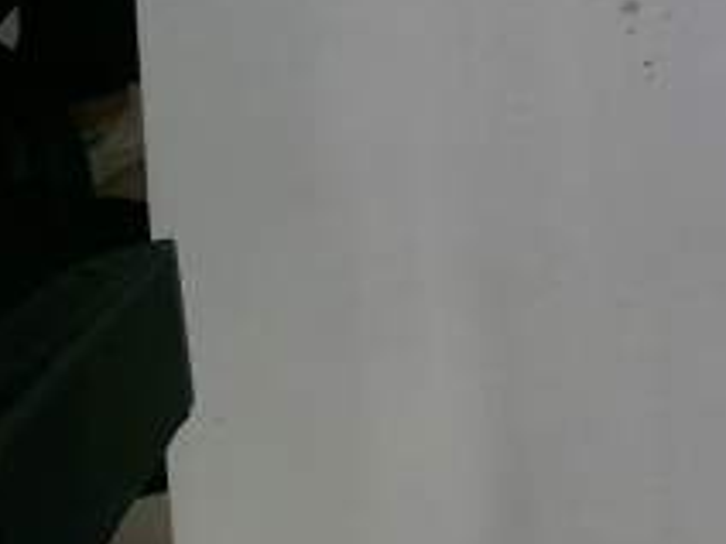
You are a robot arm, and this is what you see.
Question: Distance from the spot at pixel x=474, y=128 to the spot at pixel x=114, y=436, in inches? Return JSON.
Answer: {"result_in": 8.3}

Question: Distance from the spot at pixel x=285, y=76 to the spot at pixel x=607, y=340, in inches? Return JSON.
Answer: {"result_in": 6.0}

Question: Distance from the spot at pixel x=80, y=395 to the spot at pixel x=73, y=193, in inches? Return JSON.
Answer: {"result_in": 21.1}

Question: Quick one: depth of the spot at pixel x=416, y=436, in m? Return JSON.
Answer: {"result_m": 0.265}

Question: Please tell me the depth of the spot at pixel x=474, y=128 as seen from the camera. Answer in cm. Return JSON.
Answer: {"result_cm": 26.9}

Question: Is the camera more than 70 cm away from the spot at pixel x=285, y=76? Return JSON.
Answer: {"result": false}

